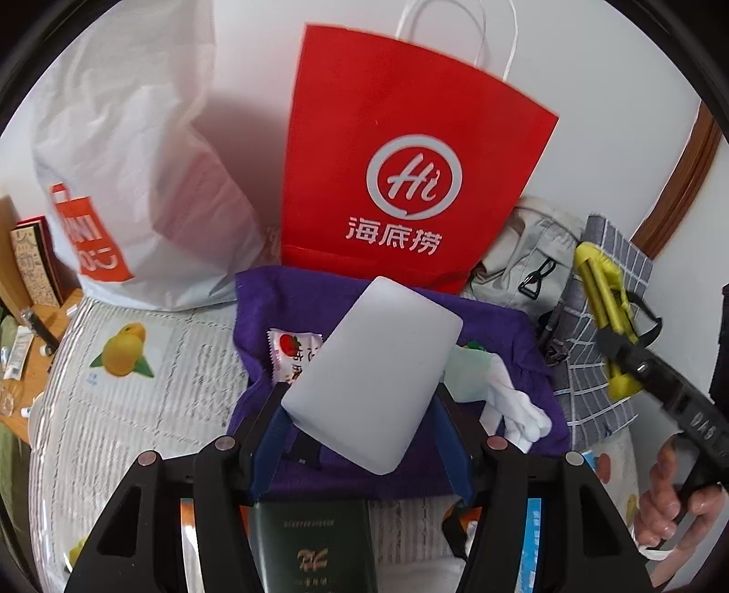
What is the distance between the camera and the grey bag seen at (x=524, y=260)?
32.0 cm
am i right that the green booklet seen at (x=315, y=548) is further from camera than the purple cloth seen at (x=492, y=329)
No
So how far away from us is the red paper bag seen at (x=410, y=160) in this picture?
20.5 cm
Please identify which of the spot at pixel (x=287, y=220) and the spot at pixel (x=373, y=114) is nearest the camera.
The spot at pixel (x=373, y=114)
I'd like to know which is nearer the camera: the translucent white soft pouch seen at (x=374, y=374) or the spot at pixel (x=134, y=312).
The translucent white soft pouch seen at (x=374, y=374)
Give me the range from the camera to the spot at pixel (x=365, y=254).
29.2 cm
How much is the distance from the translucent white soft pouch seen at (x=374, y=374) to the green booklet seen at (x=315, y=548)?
12.6 cm
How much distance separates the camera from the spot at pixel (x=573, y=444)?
24.1 cm
